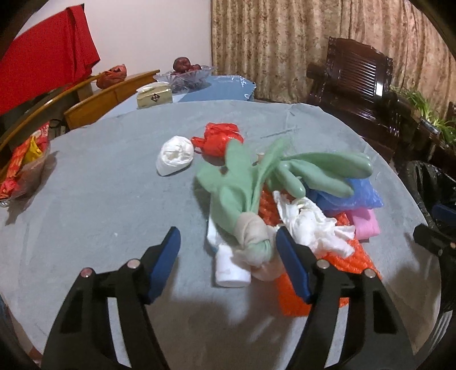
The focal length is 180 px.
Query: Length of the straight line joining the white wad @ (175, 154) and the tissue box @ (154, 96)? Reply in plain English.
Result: The tissue box lies at a distance from the white wad of about 377 mm.
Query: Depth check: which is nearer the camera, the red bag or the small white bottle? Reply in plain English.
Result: Comparing how far the red bag and the small white bottle are from the camera, the nearer is the small white bottle.
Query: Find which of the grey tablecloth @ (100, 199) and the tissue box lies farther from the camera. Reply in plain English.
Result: Comparing the grey tablecloth with the tissue box, the object at greater depth is the tissue box.
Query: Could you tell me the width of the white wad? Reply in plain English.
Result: The real-world width of the white wad is close to 60 mm.
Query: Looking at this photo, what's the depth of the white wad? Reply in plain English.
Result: The distance from the camera to the white wad is 235 mm.
